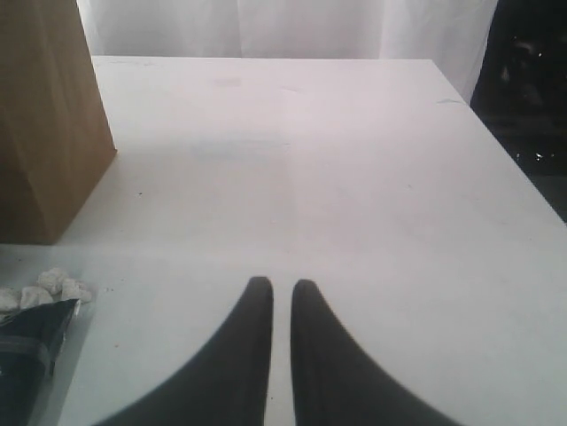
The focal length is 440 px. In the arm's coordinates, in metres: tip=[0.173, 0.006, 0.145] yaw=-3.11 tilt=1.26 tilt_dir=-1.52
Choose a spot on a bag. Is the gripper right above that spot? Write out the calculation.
Bag: pixel (48, 114)
Where the gripper would land: below the image
Gap right in the image ≈ -0.182 m
Gap up in the image ≈ 0.233 m
Image right, in the arm's axes = (cos(yaw), sin(yaw)) = (cos(-3.11), sin(-3.11)) = (-1.000, -0.032)
Image up, in the arm's axes = (-sin(yaw), cos(yaw)) = (0.032, -1.000)
Move = gap right × image right + gap up × image up = -0.182 × (-1.000, -0.032) + 0.233 × (0.032, -1.000) = (0.189, -0.227) m
New position = tip + move = (0.173, 0.006) + (0.189, -0.227) = (0.362, -0.221) m
Length of the move = √(0.189² + (-0.227)²) = 0.295 m
Lined up (within 0.02 m)? 0.295 ≥ 0.02, so no
